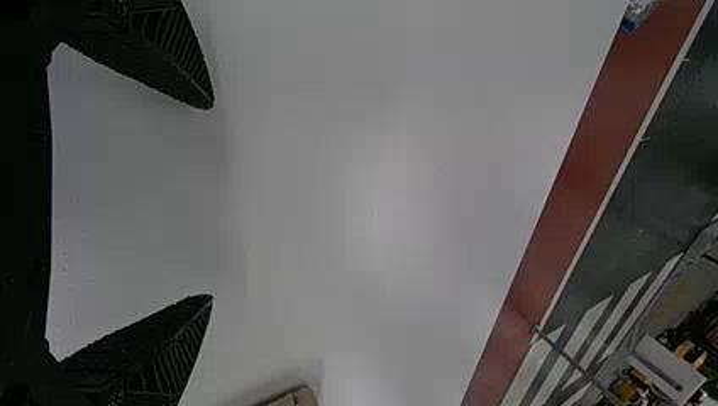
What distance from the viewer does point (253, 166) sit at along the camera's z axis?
215mm

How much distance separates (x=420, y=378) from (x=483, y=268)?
0.188 metres

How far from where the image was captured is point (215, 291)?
0.247 m

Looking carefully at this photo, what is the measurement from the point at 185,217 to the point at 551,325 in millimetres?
3942

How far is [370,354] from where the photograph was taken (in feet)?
1.295

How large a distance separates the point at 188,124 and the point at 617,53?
2.252m

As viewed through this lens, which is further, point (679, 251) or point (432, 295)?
point (679, 251)

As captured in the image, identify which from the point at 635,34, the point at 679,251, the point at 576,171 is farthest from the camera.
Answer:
the point at 679,251

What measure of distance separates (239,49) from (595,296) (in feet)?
14.658

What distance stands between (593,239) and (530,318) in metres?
0.834

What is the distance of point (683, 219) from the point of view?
13.269ft

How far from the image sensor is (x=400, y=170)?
0.912 feet

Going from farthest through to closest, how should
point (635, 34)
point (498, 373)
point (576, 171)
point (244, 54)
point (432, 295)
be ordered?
1. point (498, 373)
2. point (576, 171)
3. point (635, 34)
4. point (432, 295)
5. point (244, 54)

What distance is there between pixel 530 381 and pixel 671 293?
3.606 meters

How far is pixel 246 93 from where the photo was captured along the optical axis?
19.2cm

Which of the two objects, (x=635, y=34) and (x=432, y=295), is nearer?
(x=432, y=295)

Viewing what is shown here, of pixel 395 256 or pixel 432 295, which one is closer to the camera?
pixel 395 256

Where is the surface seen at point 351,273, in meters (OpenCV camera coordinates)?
(-0.007, 0.060, 0.309)

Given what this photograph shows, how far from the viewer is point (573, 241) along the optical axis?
107.42 inches

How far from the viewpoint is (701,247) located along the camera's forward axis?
196.29 inches

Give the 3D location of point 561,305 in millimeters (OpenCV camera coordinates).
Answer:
(1831, 943, 3300)

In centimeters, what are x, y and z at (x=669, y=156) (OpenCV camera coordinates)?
(245.7, -35.7, 287.1)

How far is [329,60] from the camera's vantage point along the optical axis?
206mm
